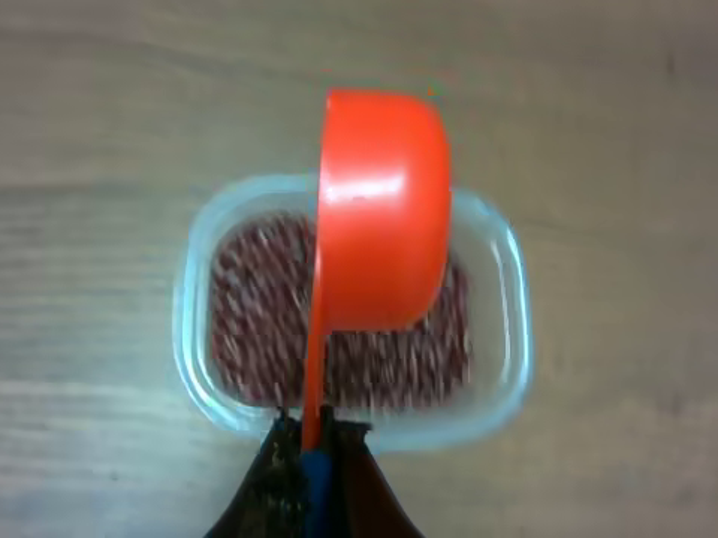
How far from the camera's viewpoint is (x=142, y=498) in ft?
0.800

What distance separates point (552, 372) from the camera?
30.6cm

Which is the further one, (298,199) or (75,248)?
(75,248)

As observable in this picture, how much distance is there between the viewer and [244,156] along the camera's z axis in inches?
11.76

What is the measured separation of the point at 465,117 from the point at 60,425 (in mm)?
310

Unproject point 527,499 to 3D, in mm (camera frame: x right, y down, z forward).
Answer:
(96, 133, 284)

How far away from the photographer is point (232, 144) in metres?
0.299

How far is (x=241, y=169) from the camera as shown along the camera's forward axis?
296mm

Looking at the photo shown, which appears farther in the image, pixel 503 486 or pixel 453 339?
pixel 503 486

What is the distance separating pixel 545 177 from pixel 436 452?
0.642 feet

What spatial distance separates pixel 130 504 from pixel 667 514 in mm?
307

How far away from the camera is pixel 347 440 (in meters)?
0.082

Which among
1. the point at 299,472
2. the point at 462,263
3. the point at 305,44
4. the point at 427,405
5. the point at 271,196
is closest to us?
the point at 299,472

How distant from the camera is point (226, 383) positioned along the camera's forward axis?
0.741 ft

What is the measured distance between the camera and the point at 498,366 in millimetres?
233

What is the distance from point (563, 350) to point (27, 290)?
0.317 metres

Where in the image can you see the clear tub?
(201, 268)

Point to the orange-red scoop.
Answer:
[379,209]

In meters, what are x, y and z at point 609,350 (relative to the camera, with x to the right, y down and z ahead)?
(0.158, 0.052, 0.317)
